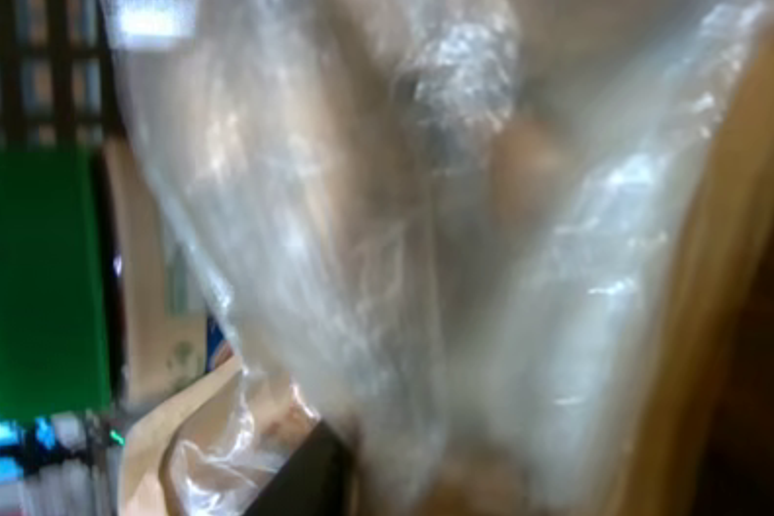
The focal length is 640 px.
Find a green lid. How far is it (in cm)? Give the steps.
Pixel: (30, 192)
Edge pixels: (29, 150), (47, 413)
Apparent size = √((47 - 29)² + (413 - 150)²) = 264 px
Actual size ≈ 5.8 cm
Depth = focal length · actual size / apparent size = 640 · 5.8 / 264 = 14.1 cm
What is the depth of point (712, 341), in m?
0.074
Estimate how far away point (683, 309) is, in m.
0.068
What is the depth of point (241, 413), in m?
0.103
